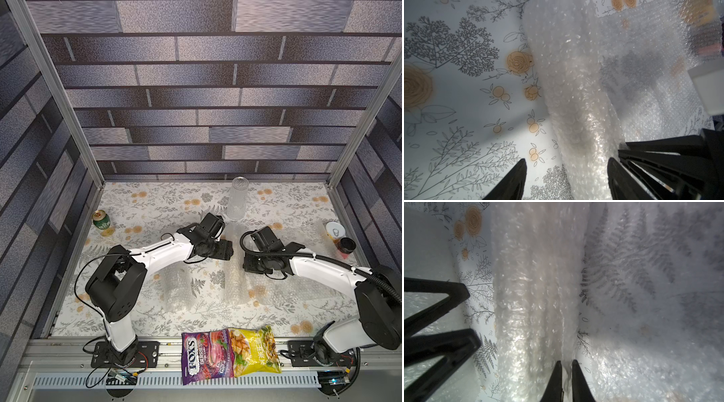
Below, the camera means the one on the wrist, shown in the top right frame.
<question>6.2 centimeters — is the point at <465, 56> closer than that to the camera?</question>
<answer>No.</answer>
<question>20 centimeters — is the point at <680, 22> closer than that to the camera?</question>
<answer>No.</answer>
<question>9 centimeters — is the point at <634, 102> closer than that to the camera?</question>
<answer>No.</answer>
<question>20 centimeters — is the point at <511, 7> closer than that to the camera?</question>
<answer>Yes.</answer>
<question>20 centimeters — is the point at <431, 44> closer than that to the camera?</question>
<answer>Yes.</answer>
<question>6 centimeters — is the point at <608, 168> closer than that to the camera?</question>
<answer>No.</answer>
